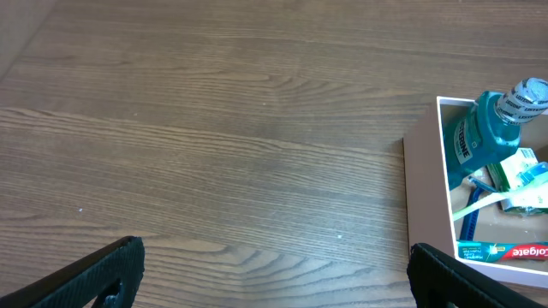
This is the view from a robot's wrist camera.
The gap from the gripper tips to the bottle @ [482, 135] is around 28.6 cm.
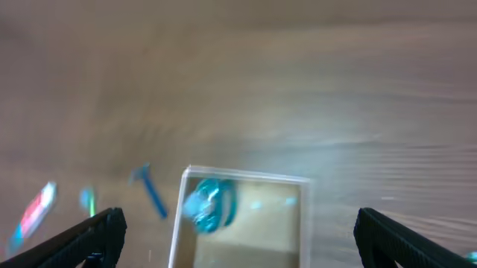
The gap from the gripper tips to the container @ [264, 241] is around 36.5 cm.
